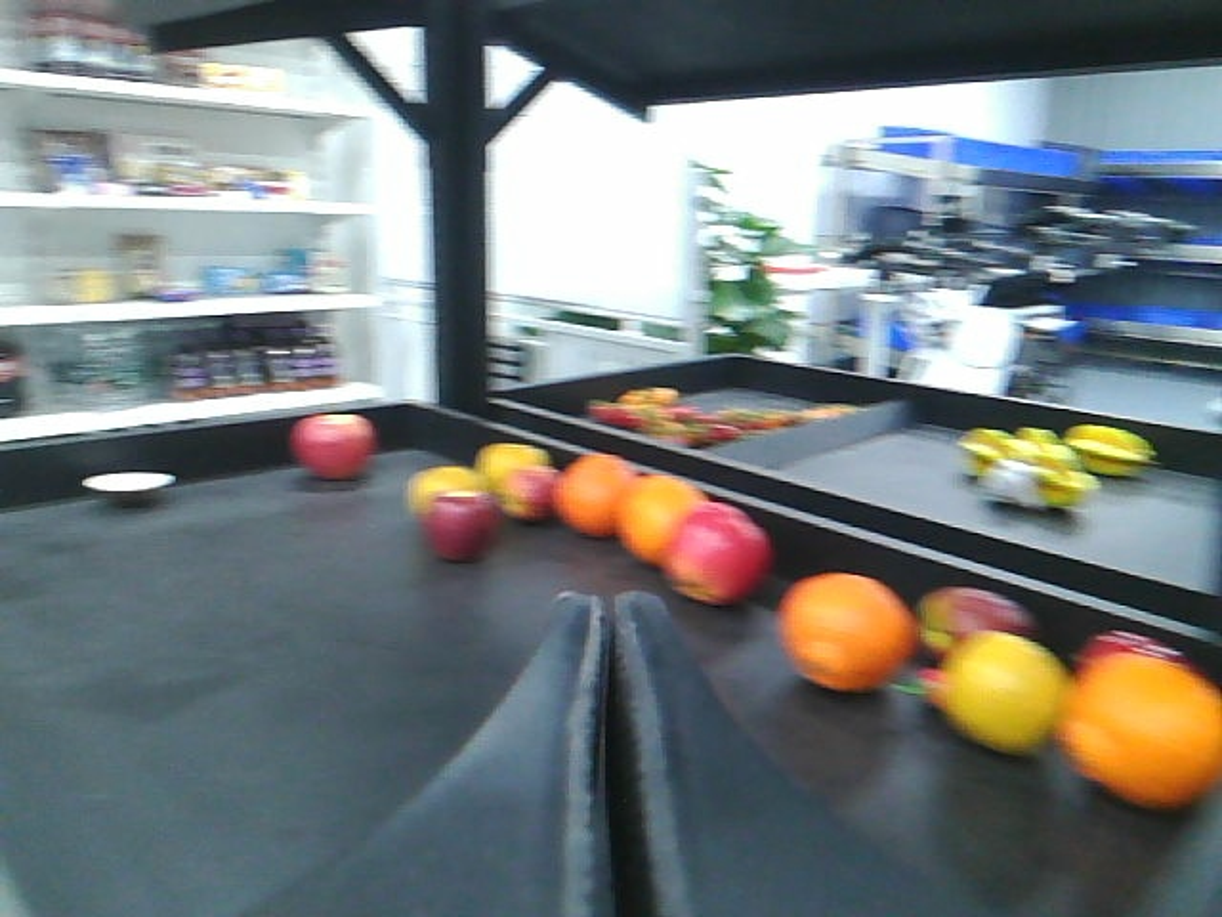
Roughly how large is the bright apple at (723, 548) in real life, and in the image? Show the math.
Actual size ≈ 9.2 cm
Opposite edges: (696, 599), (743, 512)
Apparent size = √((743 − 696)² + (599 − 512)²) = 99 px
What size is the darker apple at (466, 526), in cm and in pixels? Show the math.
Actual size ≈ 7.4 cm
Opposite edges: (424, 526), (497, 526)
Apparent size = 497 − 424 = 73 px
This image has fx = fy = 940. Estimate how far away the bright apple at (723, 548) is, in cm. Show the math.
Distance from the camera = focal length × actual size / apparent size = 940 × 9.2 / 99 = 87.4 cm
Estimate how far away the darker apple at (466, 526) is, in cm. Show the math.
Distance from the camera = focal length × actual size / apparent size = 940 × 7.4 / 73 = 95.3 cm
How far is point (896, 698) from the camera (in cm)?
72.7
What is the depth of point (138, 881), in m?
0.50
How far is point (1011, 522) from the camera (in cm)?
114.4
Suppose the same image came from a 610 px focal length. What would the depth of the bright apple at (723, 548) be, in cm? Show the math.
Distance from the camera = focal length × actual size / apparent size = 610 × 9.2 / 99 = 56.7 cm
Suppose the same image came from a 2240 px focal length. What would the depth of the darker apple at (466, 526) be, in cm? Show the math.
Distance from the camera = focal length × actual size / apparent size = 2240 × 7.4 / 73 = 227.1 cm
